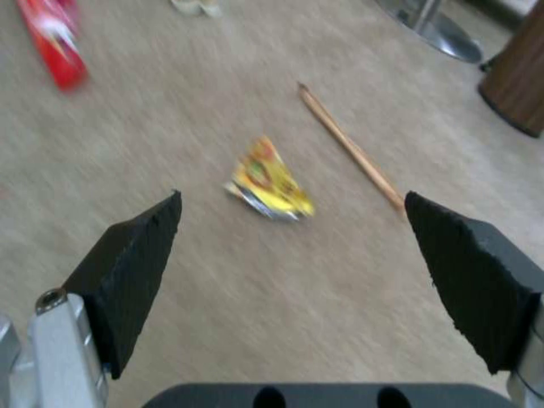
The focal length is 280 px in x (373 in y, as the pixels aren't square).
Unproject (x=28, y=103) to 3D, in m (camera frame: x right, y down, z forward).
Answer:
(-0.306, -0.095, 0.342)

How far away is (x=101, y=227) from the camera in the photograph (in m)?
0.291

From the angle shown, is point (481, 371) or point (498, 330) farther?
point (481, 371)

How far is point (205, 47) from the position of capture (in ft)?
1.753

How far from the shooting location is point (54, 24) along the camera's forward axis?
39.6 centimetres

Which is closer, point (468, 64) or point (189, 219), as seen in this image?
point (189, 219)

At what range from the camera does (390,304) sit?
355 millimetres

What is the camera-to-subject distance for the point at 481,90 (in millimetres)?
906

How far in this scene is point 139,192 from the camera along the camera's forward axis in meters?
0.326

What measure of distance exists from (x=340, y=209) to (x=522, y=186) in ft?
1.823

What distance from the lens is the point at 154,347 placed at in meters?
0.250

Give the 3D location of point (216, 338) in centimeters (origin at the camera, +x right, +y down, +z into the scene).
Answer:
(-5.5, 9.8, 26.9)

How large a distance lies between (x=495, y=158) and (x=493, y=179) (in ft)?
0.319

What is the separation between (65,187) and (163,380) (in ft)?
0.646

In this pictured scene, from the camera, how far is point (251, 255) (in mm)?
329

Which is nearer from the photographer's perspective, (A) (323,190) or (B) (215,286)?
(B) (215,286)

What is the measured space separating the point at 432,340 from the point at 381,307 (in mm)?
72

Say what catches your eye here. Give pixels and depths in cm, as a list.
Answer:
- yellow crumpled wrapper (271, 181): 37.8 cm
